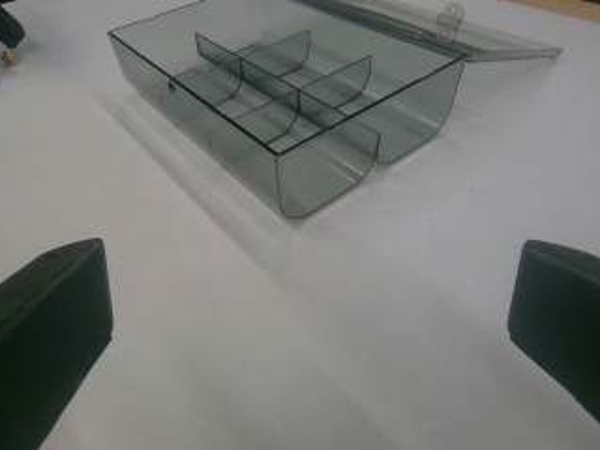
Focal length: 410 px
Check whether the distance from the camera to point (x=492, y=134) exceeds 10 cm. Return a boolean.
True
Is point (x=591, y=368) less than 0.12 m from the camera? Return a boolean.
True
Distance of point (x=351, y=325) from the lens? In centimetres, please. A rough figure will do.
About 16 cm.
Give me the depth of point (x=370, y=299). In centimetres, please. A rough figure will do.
About 17 cm.
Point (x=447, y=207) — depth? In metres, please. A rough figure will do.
About 0.20 m.
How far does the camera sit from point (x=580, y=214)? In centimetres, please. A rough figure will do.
About 20 cm.
